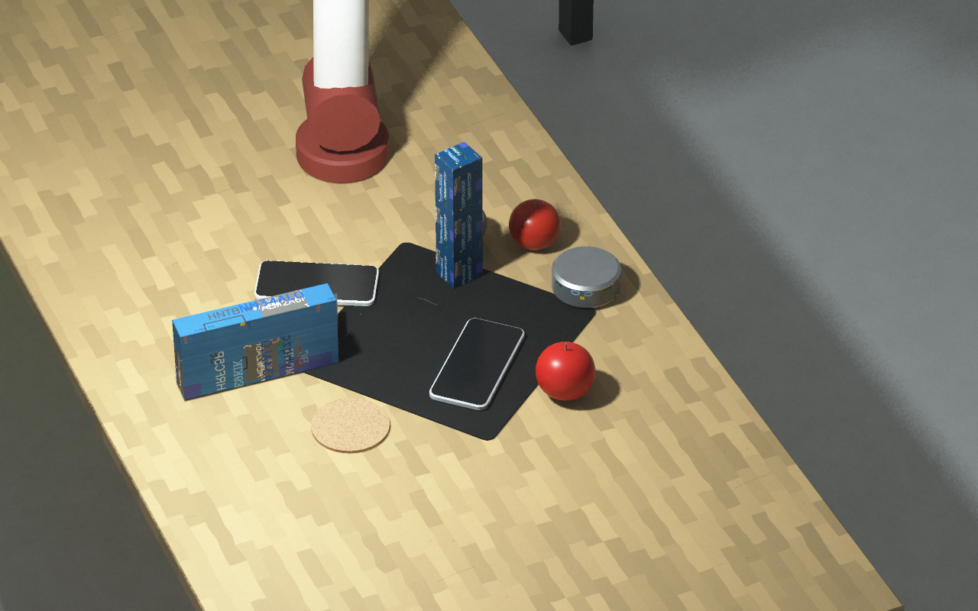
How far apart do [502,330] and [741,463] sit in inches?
14.08

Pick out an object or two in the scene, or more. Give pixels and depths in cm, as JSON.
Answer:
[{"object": "phone", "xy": [308, 275], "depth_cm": 453.5}]

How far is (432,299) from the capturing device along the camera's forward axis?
4.513 metres

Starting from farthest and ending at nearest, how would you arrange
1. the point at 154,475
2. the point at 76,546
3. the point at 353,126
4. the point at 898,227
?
the point at 898,227
the point at 76,546
the point at 353,126
the point at 154,475

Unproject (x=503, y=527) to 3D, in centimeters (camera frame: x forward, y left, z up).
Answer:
(421.1, -1.7, -25.4)

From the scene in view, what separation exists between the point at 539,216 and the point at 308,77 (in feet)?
1.191

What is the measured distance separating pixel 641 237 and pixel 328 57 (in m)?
1.127

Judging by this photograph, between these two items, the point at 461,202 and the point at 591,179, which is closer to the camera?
the point at 461,202

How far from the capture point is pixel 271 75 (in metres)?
4.863

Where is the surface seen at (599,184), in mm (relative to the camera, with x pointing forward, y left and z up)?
(5711, -171, 188)

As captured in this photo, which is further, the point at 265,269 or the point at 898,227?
the point at 898,227

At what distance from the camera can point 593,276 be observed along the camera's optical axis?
14.738 ft

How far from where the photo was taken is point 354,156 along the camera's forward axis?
4675 millimetres

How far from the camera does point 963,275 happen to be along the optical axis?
554.5cm

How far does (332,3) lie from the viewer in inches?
178.59

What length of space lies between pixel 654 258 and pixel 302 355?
4.192 feet

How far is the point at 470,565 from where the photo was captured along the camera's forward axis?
4163 mm

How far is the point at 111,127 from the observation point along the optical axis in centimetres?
477.9
